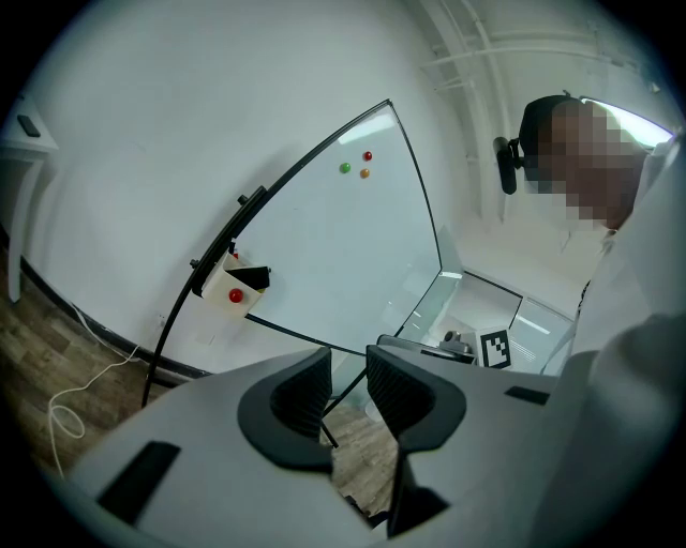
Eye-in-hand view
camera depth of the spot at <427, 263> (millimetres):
989
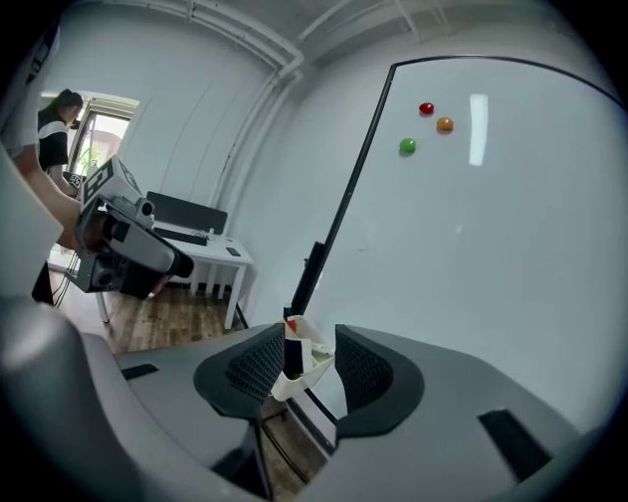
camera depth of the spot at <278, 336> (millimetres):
98
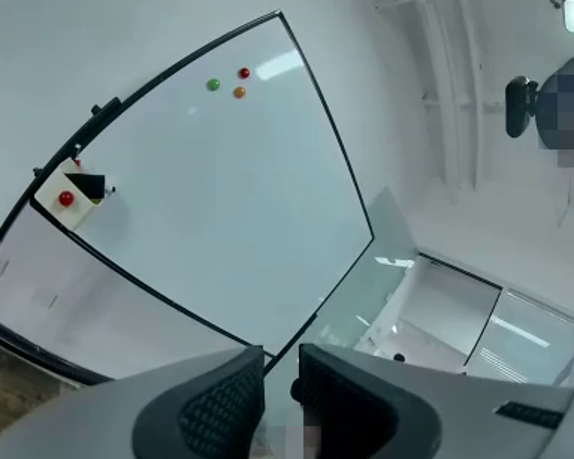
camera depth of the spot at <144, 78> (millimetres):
683
